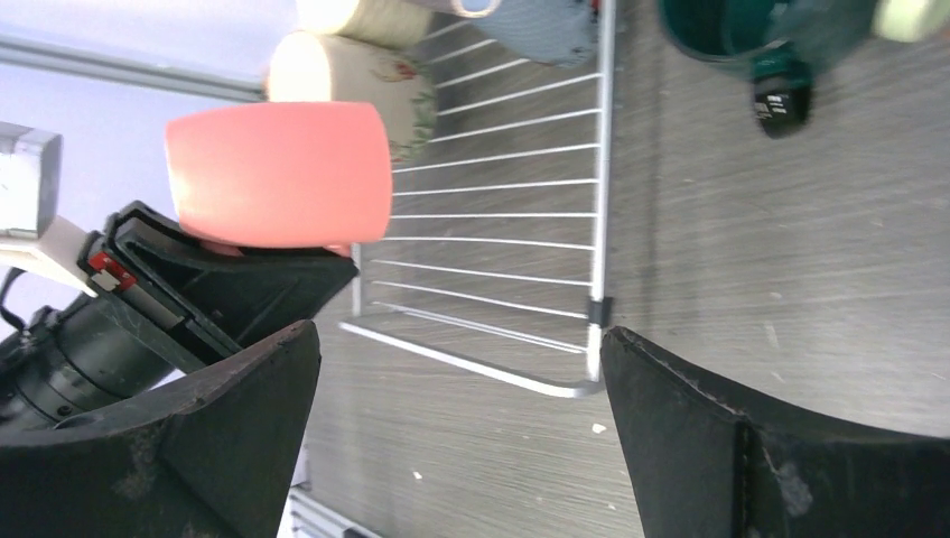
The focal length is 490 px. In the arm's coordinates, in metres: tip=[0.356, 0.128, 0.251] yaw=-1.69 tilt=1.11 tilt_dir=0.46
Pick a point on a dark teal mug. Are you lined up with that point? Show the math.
Dark teal mug: pixel (790, 49)
Going straight down, the gripper lands at: (738, 297)
Offset right in the picture ≈ 0.047 m
Offset up in the picture ≈ 0.120 m
Picture right, in the arm's axes = (cos(yaw), sin(yaw)) = (cos(-1.69), sin(-1.69)) = (-0.119, -0.993)
Picture up, in the arm's axes = (-sin(yaw), cos(yaw)) = (0.993, -0.119)
Move = offset right · picture right + offset up · picture up = 0.047 · (-0.119, -0.993) + 0.120 · (0.993, -0.119) = (0.114, -0.061) m
New position = tip + move = (0.356, 0.128) + (0.114, -0.061) = (0.470, 0.067) m
Length of the move = √(0.114² + (-0.061)²) = 0.129 m
Lined up (within 0.02 m)? 0.129 ≥ 0.02, so no
